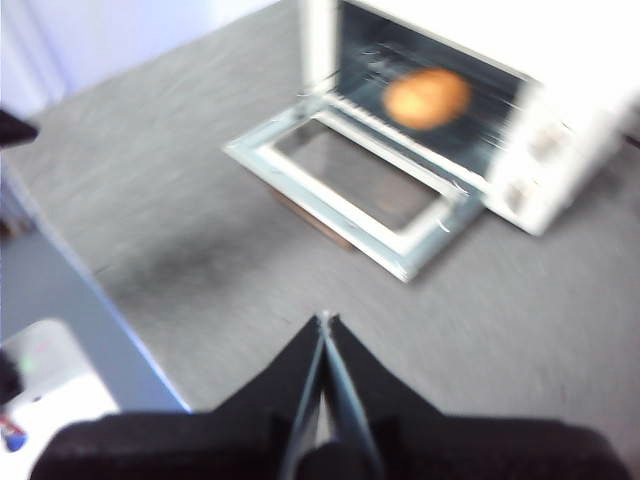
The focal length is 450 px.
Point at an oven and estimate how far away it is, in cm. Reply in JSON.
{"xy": [540, 150], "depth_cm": 42.6}
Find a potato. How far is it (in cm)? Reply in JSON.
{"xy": [427, 98], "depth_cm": 50.1}
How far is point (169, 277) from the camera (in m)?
0.50
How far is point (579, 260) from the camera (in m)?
0.51
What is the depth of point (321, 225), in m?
0.54
